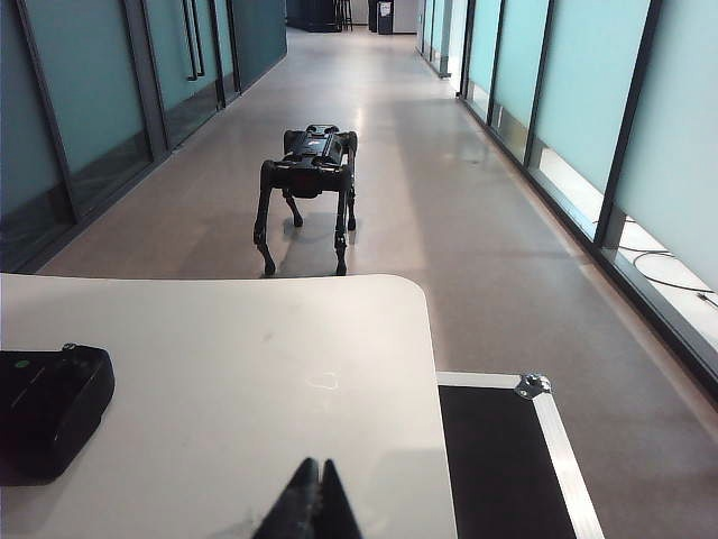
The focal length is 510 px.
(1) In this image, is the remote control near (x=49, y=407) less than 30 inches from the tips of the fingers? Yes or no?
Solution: yes
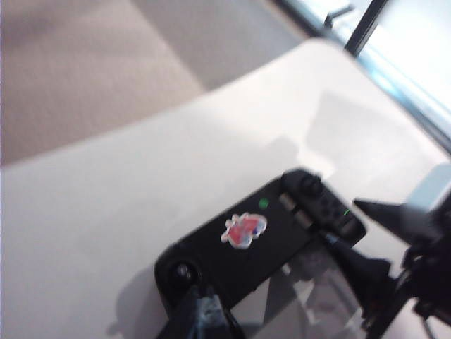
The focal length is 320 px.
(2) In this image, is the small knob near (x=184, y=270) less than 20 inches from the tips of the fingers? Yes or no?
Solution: yes
